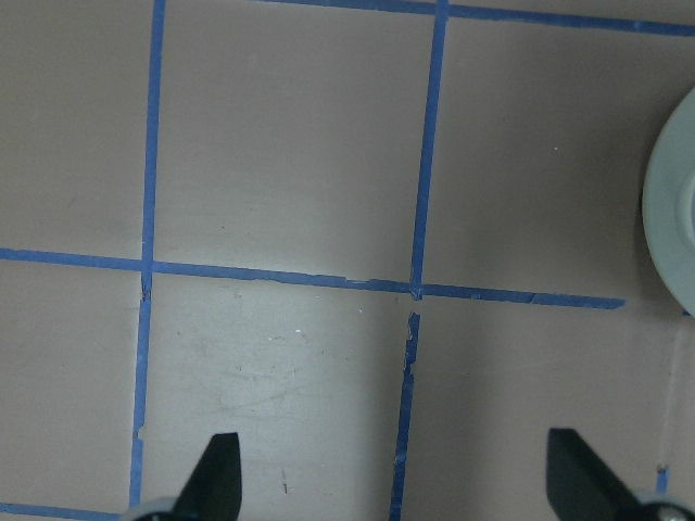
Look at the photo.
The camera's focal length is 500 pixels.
Operator: Report the depth value at the spot at pixel (35,59). Round it. Say it as you would aloud.
Robot: Forty-three centimetres
Operator: What's the range from the camera to the spot at pixel (212,178)? Round it. Say it as you would aloud.
Robot: Forty-four centimetres
Operator: How far off is the spot at pixel (95,299) from whoever took this picture? Round it. Say it as you would aloud.
Robot: Forty-five centimetres
Operator: Give me the range from the camera to the spot at pixel (270,445). Round it. Say it as you would aloud.
Robot: Forty-six centimetres
Operator: Is the spot at pixel (342,56) less than 30 centimetres from the camera?
Robot: No
Operator: What's the distance between the spot at pixel (342,56) and the spot at pixel (270,445)? Round it. Say it as you would aloud.
Robot: Thirty-five centimetres
Operator: Can you tell how far the spot at pixel (22,245) is from the camera? Round it. Say it as you would aloud.
Robot: Forty-five centimetres
